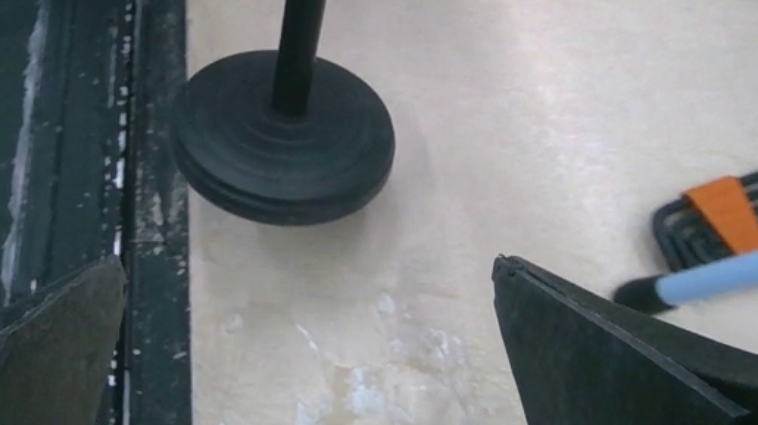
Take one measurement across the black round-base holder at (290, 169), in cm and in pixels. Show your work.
True size ≈ 10.5 cm
Edge pixels: (173, 122), (392, 157)
Size in the image = √((392 − 173)² + (157 − 122)²) = 222 px
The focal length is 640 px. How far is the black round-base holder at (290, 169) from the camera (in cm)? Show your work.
Depth = focal length × true size ÷ size in the image = 640 × 10.5 ÷ 222 = 30.3 cm
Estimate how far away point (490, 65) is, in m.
0.389
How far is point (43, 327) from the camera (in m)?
0.101
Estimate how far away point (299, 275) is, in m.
0.344
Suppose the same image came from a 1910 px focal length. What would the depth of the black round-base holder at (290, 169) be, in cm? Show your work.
Depth = focal length × true size ÷ size in the image = 1910 × 10.5 ÷ 222 = 90.3 cm
